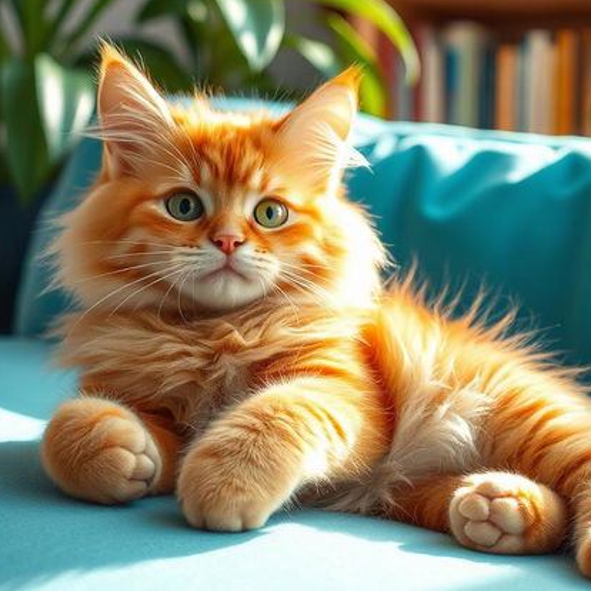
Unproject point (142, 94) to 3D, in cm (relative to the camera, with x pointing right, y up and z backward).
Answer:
(-15, 19, -101)

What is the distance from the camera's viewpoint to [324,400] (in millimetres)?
877

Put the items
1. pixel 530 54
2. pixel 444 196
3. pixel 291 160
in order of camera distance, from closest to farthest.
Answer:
pixel 291 160 → pixel 444 196 → pixel 530 54

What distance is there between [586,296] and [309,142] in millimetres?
351

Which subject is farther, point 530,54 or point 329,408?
point 530,54

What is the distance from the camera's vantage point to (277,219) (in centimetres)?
100

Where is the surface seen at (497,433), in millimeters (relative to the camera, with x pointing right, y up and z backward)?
(183, -125, -937)

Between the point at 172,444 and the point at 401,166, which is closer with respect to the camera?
the point at 172,444

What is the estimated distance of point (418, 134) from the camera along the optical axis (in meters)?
1.41

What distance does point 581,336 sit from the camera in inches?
44.4

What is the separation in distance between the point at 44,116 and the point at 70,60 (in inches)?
22.9

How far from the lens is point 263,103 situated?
1.54 meters

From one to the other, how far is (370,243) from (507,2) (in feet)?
4.58

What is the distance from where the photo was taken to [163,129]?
1.01 metres

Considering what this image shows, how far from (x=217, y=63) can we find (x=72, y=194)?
90cm

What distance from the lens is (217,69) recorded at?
240 cm

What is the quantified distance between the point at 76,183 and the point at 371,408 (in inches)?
33.8

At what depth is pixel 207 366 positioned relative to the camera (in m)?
0.96

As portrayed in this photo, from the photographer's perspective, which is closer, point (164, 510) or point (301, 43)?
point (164, 510)

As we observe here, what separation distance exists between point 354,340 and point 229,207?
0.18m

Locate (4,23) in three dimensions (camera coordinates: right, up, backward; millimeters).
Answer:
(-865, 810, -3099)

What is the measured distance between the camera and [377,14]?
204 cm

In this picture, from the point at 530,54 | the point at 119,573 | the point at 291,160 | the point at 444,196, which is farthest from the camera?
the point at 530,54
